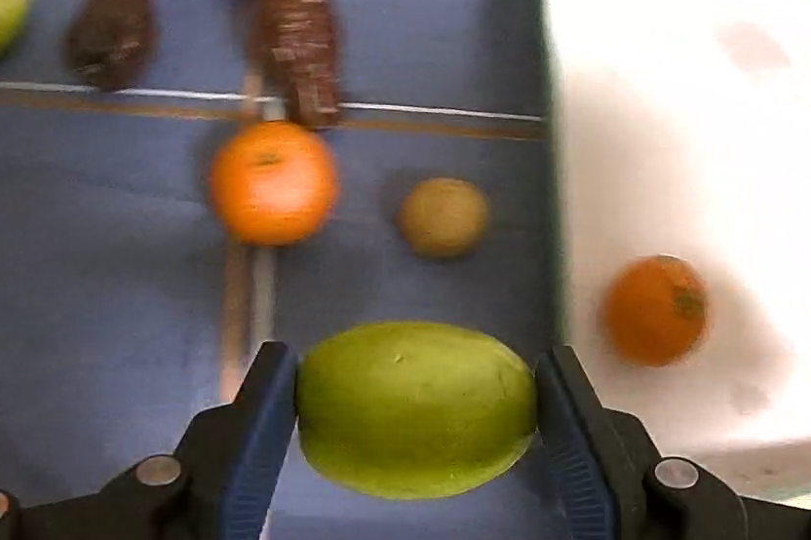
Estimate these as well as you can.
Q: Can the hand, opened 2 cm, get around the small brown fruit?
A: nope
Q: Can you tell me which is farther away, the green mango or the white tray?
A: white tray
